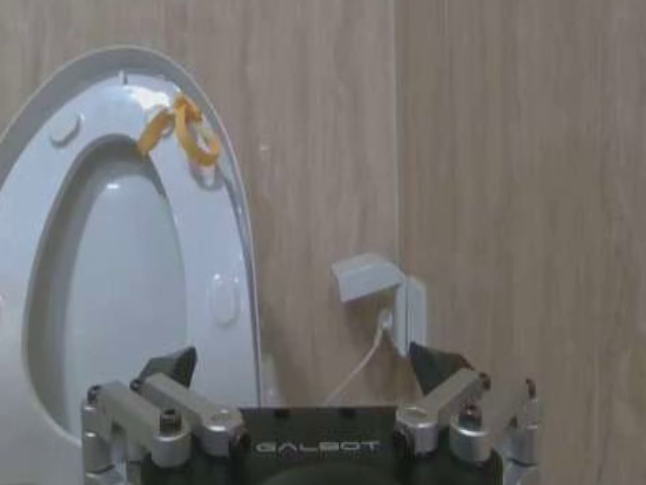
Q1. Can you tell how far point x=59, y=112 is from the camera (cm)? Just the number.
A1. 58.2

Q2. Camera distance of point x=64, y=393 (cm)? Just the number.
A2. 57.1

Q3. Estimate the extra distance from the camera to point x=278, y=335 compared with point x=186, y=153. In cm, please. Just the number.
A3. 37.0

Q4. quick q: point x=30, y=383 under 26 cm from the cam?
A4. nope

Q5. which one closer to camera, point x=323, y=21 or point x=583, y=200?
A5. point x=583, y=200

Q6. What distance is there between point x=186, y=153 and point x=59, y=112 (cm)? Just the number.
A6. 20.1

